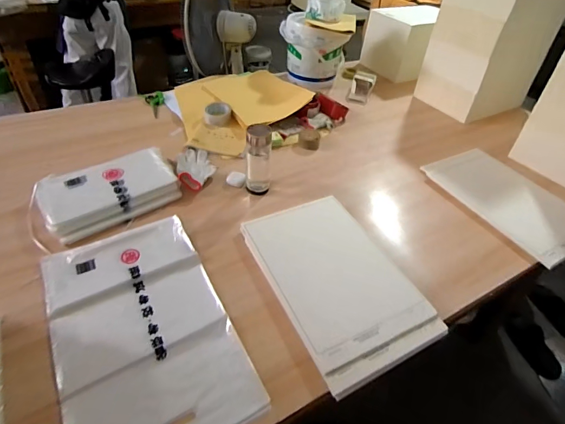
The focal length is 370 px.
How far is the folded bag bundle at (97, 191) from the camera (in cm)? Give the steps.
Edges: (41, 218), (171, 166)
True span ~ 36.5 cm
Span in pixels = sqrt((171 - 41)**2 + (218 - 166)**2) = 140 px
Distance from the camera = focal length * true span / span in pixels = 370 * 36.5 / 140 = 96.5 cm
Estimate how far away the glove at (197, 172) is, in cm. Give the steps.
Edges: (195, 148), (195, 191)
True span ~ 12.7 cm
Span in pixels = 191 - 148 = 43 px
Distance from the camera = focal length * true span / span in pixels = 370 * 12.7 / 43 = 109.3 cm
